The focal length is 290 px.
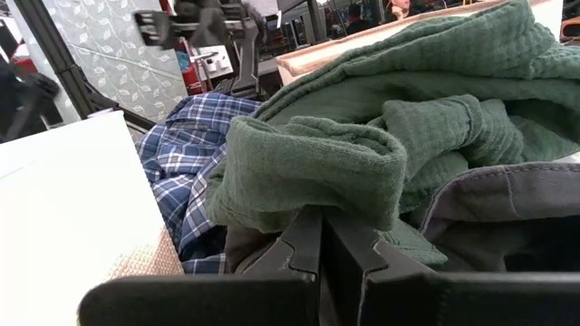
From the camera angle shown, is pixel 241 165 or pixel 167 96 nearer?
pixel 241 165

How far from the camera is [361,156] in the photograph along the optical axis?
3.41 inches

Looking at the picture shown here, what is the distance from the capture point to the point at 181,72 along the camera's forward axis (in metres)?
1.54

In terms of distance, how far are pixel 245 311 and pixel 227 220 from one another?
0.304 feet

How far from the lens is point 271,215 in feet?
0.36

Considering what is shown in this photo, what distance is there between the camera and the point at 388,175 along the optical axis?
87mm

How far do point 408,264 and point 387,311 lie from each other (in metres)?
0.01

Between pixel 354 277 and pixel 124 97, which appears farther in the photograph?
pixel 124 97

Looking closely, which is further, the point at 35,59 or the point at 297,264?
the point at 35,59

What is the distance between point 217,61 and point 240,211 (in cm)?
171.1

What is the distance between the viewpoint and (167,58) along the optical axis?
1.48m

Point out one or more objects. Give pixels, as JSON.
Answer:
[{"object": "grey-black garment", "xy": [507, 204]}]

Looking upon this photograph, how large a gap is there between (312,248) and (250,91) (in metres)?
0.64

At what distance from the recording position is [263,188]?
10.1cm

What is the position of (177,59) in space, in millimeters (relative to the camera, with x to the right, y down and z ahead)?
(-582, -538, 1499)

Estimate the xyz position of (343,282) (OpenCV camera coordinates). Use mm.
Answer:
(13, 30, 75)

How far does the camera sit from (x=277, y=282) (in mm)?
34

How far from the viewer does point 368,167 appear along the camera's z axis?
0.283ft
